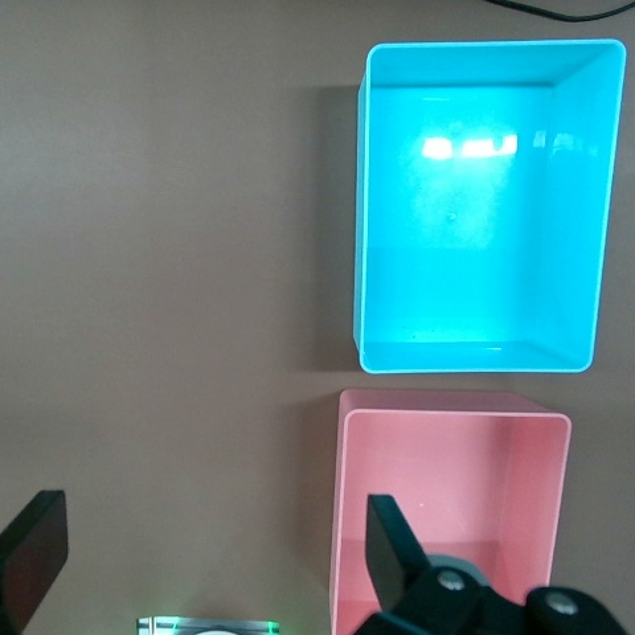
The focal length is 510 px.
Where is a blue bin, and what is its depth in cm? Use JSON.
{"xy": [475, 199], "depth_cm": 59.7}
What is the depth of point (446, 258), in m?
0.610
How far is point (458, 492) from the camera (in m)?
0.656
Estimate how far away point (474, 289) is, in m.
0.615
